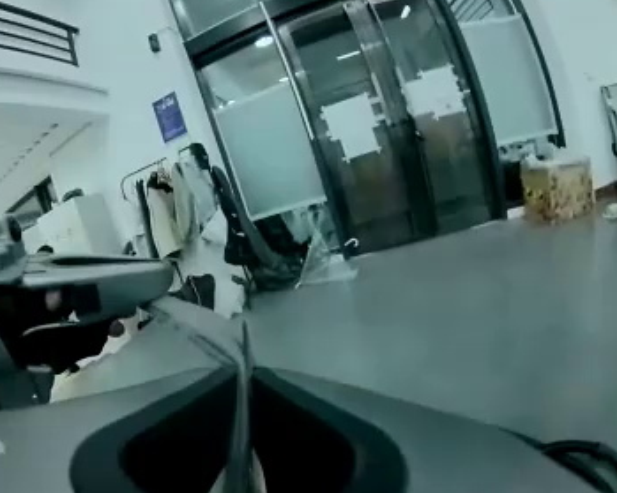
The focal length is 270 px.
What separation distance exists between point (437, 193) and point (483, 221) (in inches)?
22.68

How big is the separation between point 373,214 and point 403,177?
0.455 metres

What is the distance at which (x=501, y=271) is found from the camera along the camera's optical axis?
5.653ft

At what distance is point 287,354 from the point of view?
5.238ft

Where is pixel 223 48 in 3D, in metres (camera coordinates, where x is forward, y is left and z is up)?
(2.206, 0.781, 2.014)

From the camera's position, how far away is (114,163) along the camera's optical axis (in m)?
2.296

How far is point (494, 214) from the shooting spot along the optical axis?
2.509m

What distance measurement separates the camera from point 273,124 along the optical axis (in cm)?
245.5

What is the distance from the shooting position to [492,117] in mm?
2227

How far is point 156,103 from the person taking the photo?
6.862ft

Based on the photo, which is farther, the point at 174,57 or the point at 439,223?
the point at 439,223

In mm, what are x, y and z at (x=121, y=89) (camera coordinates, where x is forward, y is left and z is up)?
(2048, 1867, 1642)

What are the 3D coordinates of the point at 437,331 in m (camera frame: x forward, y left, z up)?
(1.420, -0.714, -0.461)

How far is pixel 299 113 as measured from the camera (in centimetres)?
240.5

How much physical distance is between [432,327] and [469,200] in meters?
1.623

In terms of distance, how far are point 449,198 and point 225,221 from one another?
7.002 ft

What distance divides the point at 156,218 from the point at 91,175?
51.03 inches

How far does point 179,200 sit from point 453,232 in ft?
8.479

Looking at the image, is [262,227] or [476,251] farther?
[262,227]

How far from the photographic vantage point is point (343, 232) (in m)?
2.721
